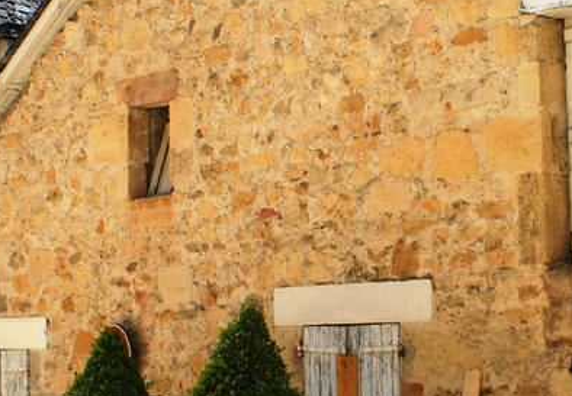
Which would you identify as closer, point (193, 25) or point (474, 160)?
point (474, 160)

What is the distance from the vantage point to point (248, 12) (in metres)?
9.60

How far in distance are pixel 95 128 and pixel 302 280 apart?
7.14 feet

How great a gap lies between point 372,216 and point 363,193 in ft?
0.50

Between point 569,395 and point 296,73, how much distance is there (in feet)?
8.93

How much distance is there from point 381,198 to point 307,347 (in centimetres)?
104

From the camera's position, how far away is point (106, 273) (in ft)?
33.8

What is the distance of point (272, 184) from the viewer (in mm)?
9346

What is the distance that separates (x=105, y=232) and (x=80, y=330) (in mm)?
689

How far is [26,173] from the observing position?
10945mm

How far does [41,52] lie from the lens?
1086 centimetres

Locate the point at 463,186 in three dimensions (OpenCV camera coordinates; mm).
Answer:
(973, -63, 8332)

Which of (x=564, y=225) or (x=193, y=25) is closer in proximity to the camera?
(x=564, y=225)

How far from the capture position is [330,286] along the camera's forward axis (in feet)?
29.3

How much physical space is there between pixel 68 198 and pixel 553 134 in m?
3.90

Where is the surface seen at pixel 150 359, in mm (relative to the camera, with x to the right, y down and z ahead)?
(-869, 1037, 9953)

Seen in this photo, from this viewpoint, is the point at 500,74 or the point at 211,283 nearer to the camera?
the point at 500,74

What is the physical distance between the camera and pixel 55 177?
35.2 feet

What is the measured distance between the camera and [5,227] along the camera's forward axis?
11073 millimetres

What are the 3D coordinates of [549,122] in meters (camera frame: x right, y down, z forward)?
(1.40, -0.40, 8.04)

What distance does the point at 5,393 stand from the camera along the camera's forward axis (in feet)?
36.3
